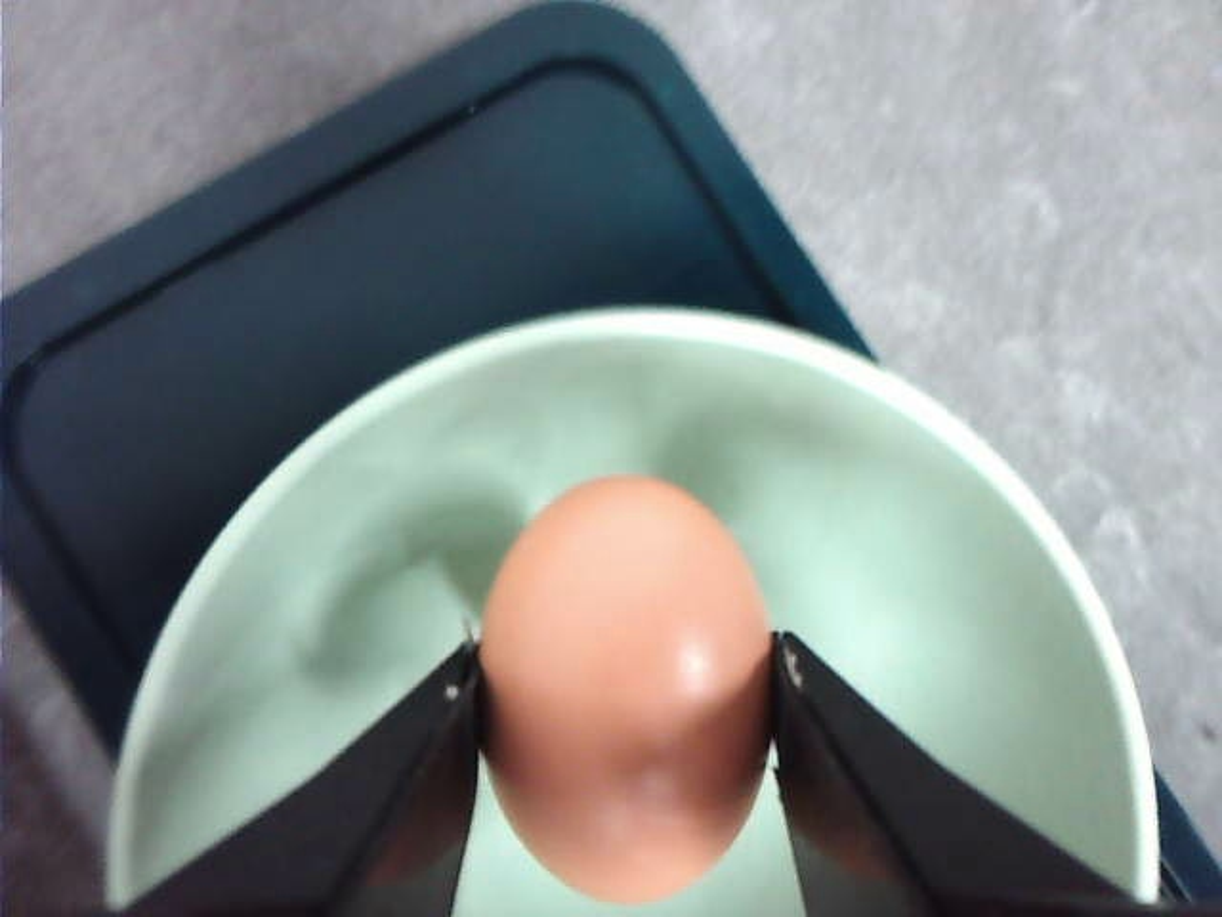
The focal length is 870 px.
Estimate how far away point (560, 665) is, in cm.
11.0
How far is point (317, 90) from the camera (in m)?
0.183
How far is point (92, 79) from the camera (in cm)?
18.0
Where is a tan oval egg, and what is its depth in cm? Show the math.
Position in the image: (625, 644)
Opposite edges: (487, 686), (765, 692)
Size in pixels = sqrt((765 - 487)^2 + (692 - 686)^2) = 278 px
Real size ≈ 3.7 cm
Distance from the camera = focal length * real size / size in pixels = 870 * 3.7 / 278 = 11.6 cm
